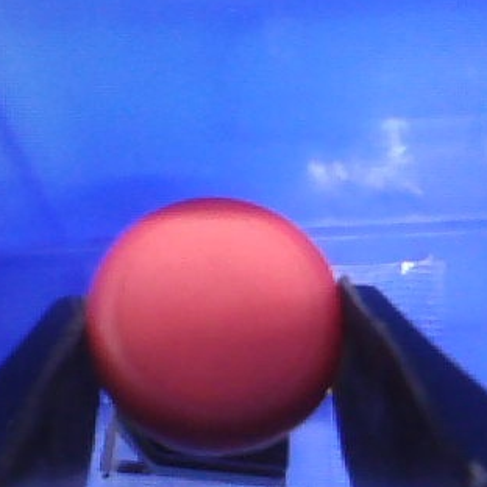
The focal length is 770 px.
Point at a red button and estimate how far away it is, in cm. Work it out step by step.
Pixel: (214, 306)
Edges: (214, 199), (214, 453)
Apparent span = 453 - 199 = 254 px
True span: about 3.4 cm
Depth = focal length * true span / apparent span = 770 * 3.4 / 254 = 10.3 cm
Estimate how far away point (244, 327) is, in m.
0.101
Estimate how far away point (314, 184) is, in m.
0.172
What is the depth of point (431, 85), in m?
0.139
